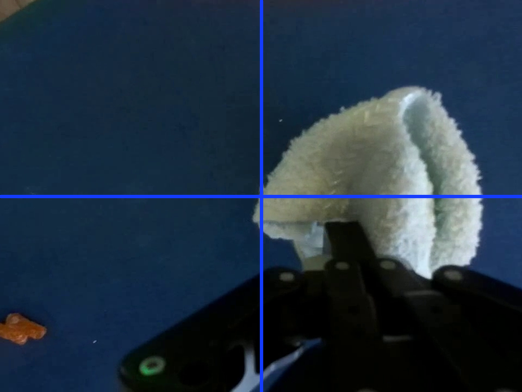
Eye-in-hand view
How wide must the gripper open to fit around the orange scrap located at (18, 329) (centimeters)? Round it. approx. 2 centimetres
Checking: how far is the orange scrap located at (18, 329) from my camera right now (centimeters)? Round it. approx. 31 centimetres
